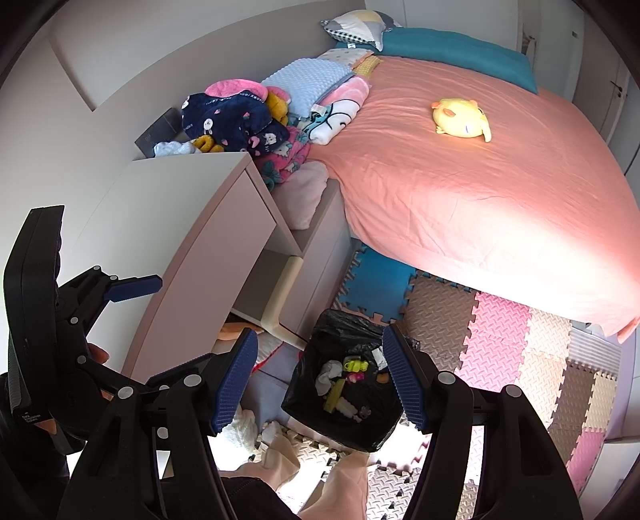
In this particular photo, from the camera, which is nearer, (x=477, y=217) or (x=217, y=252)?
(x=217, y=252)

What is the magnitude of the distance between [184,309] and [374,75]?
132.6 cm

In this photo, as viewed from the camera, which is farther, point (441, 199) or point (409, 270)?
point (409, 270)

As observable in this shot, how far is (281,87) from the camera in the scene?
68.0 cm

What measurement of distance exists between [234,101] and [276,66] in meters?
0.634

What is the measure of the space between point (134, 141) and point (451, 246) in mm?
1030

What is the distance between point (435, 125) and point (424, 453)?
46.81 inches

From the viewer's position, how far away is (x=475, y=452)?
582 millimetres

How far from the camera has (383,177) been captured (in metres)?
0.654

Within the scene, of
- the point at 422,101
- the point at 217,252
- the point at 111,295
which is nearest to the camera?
the point at 111,295

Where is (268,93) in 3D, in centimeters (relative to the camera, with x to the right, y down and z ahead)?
(-14.8, -50.5, 56.3)

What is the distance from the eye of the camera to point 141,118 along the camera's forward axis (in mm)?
477

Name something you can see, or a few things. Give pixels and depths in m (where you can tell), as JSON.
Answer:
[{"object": "teal pillow", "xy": [456, 54]}, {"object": "black bag", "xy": [315, 348], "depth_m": 0.766}, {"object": "pale bedside cabinet", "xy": [191, 224], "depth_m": 0.292}]

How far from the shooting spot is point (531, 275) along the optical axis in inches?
23.43

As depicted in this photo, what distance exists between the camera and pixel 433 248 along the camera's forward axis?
75.2cm

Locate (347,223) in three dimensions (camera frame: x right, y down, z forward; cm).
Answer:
(10.2, -16.5, 88.3)

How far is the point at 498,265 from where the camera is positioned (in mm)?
651

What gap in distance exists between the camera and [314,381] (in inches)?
30.27
